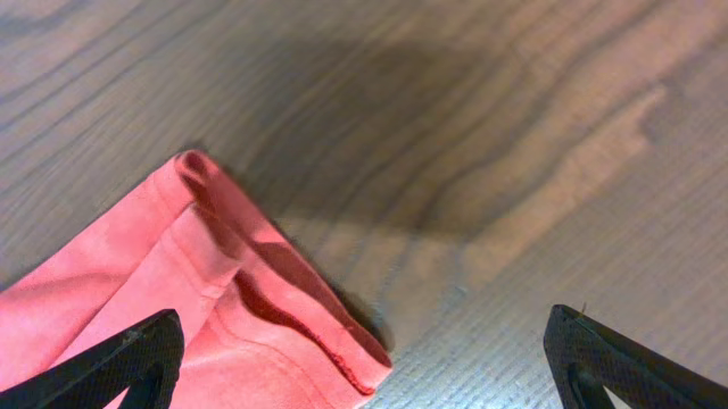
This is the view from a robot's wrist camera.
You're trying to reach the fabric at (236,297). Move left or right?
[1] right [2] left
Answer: 2
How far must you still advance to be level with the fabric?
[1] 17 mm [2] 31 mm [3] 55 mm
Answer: 3
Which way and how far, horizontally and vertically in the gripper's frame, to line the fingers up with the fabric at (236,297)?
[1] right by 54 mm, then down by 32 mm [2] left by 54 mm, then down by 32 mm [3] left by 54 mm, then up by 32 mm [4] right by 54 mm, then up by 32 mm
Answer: 2
